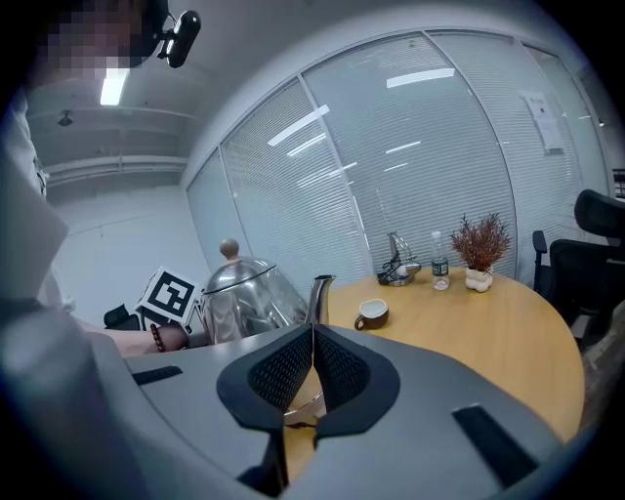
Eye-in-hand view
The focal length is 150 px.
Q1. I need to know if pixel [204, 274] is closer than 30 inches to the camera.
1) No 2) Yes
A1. 1)

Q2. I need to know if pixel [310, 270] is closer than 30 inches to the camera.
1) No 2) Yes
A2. 1)

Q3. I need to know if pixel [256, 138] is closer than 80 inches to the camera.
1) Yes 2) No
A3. 1)

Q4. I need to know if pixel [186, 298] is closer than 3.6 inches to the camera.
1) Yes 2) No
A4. 2)

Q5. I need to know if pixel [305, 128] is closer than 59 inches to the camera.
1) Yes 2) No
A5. 1)

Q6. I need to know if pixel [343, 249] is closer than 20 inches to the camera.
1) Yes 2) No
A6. 2)

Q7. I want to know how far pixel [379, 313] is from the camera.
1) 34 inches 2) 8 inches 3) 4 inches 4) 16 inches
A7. 4)

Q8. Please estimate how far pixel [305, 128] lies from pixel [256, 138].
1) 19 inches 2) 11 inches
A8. 1)

